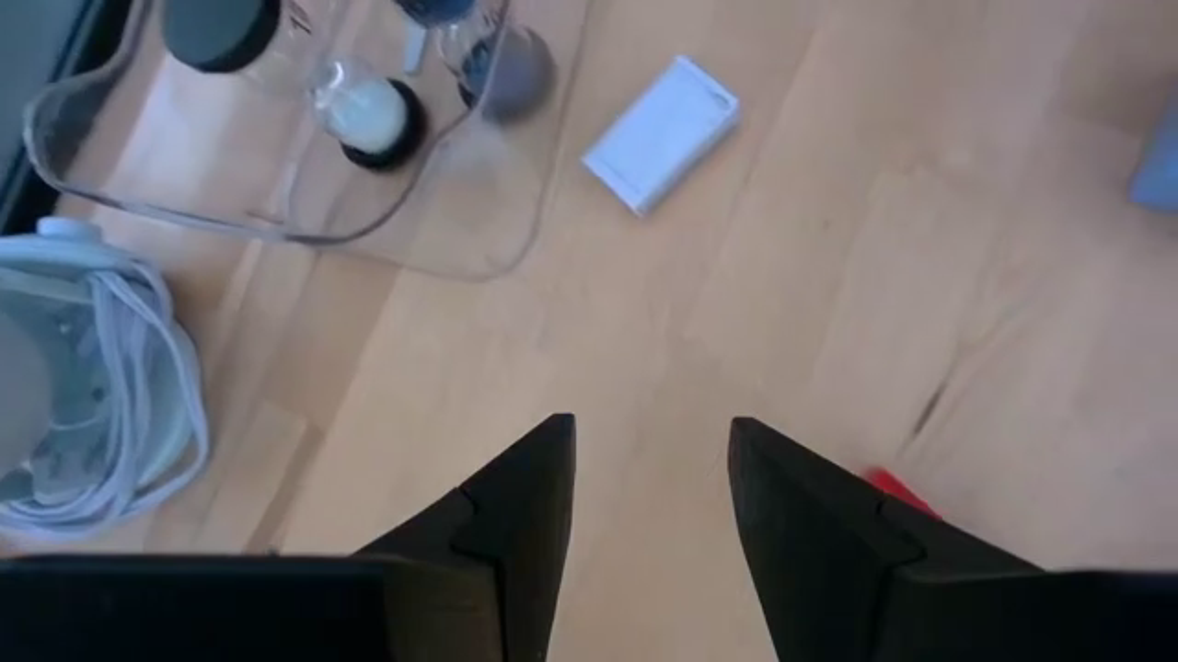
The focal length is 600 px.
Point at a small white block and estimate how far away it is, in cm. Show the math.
Location: (685, 113)
Edges: (612, 189), (717, 81)
Size in the image = √((717 − 612)² + (189 − 81)²) = 151 px
Physical size ≈ 6.2 cm
Depth = focal length × physical size ÷ size in the image = 600 × 6.2 ÷ 151 = 24.6 cm
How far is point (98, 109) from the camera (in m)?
0.358
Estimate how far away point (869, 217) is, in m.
0.240
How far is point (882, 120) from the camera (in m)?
0.243
